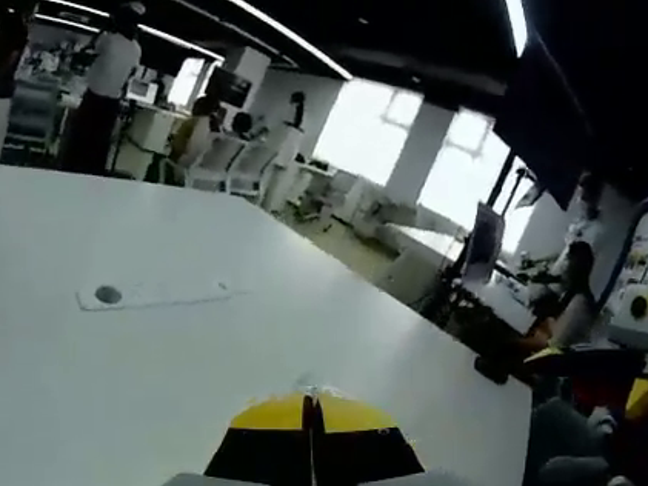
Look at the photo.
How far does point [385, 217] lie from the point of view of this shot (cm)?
491.9cm
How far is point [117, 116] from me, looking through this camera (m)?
2.108m
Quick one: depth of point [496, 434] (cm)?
43.1cm
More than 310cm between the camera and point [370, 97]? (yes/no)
Yes
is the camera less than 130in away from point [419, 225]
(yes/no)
No
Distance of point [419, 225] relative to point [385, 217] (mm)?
533mm
